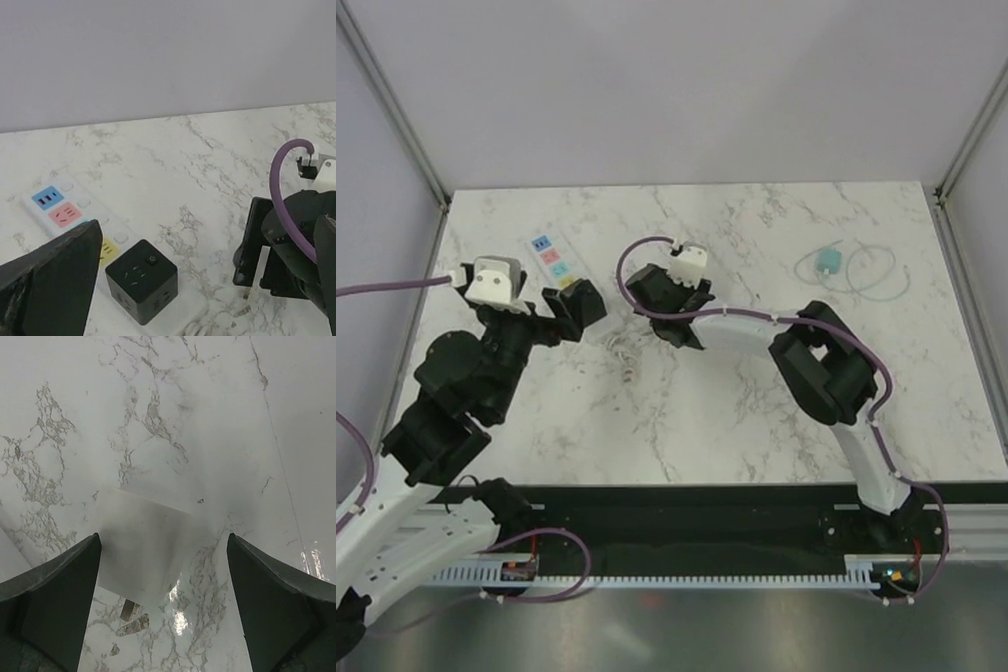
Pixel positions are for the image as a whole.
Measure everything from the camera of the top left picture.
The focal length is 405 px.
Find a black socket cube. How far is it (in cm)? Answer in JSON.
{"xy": [141, 283], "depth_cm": 42.7}
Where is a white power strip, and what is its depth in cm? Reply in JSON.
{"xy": [67, 211], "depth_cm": 55.8}
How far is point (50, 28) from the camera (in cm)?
59.4
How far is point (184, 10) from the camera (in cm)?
62.4
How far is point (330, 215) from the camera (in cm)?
29.4
